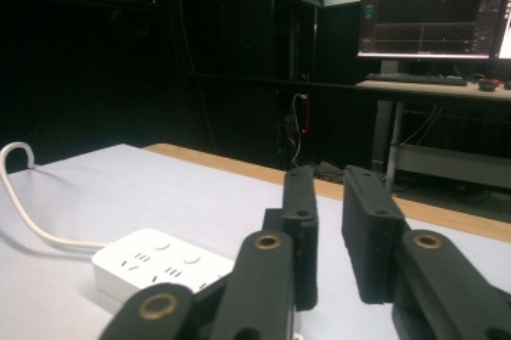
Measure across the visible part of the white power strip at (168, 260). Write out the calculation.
Real size ≈ 11.6 cm
Endpoints: (93, 270), (217, 255)
Apparent size = √((217 − 93)² + (270 − 255)²) = 125 px
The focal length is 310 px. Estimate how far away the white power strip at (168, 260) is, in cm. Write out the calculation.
Depth = focal length × real size / apparent size = 310 × 11.6 / 125 = 28.8 cm
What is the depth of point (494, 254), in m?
0.38
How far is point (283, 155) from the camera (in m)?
2.25
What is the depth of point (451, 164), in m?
1.80
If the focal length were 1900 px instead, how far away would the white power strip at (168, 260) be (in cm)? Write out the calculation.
Depth = focal length × real size / apparent size = 1900 × 11.6 / 125 = 176.3 cm
